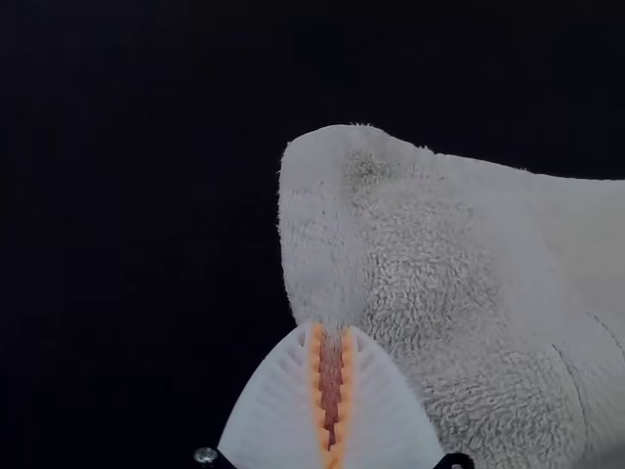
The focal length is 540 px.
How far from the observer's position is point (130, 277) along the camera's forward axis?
0.743 feet

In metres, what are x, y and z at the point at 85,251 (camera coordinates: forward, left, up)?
(0.231, 0.119, -0.004)

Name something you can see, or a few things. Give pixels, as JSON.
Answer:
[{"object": "towel", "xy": [430, 265]}]

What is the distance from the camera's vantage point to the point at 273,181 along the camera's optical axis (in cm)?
24.8

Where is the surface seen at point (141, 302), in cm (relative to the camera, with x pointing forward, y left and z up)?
(22.1, 8.6, -2.5)

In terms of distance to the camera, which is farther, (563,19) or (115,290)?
(563,19)

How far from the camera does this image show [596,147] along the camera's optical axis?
26.3 centimetres

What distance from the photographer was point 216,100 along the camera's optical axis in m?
0.273

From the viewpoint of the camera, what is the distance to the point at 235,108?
270mm

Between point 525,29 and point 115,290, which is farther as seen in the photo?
point 525,29

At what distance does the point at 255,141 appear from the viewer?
0.260 metres

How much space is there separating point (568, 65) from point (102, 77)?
28.8cm

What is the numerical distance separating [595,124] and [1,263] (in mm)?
335

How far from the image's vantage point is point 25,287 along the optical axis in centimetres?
22.1

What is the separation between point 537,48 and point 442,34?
0.207 feet

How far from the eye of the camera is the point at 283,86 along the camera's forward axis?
0.277 metres

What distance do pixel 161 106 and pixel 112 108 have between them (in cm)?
3.1
